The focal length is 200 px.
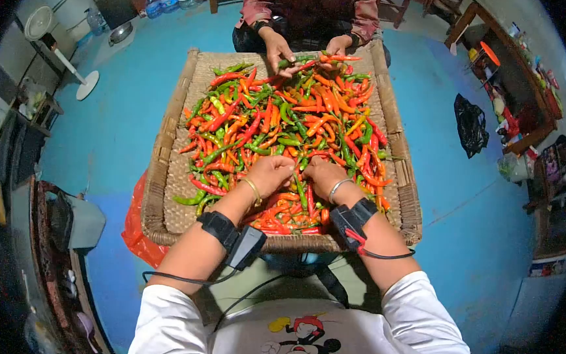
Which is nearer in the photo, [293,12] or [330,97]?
[330,97]

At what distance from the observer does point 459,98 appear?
1100mm

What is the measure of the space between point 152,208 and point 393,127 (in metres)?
0.561

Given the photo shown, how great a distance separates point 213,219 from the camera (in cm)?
27.5

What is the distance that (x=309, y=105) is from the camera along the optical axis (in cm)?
46.0

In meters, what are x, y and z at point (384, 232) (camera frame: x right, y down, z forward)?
(0.165, 0.092, 0.291)

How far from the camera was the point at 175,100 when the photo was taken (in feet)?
1.463

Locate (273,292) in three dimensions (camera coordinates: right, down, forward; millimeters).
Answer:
(-18, 228, 349)

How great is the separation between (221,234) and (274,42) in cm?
45.6

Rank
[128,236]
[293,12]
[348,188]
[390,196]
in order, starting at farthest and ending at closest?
[293,12] > [128,236] > [390,196] > [348,188]

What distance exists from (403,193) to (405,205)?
27mm

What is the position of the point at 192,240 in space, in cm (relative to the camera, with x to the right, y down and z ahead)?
(-12.6, 9.0, 25.5)

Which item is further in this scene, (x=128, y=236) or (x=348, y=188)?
(x=128, y=236)

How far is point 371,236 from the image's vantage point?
0.286 meters

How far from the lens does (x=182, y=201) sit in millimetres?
389

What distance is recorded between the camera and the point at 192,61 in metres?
0.524

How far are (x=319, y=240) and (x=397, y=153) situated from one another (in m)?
0.271

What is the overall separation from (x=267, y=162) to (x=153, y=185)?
231 mm

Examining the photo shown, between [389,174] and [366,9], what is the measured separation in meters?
0.564

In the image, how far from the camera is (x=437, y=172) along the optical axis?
36.97 inches

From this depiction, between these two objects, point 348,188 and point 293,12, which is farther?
point 293,12

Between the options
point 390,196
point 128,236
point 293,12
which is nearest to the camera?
point 390,196

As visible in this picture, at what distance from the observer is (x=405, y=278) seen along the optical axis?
0.243 meters
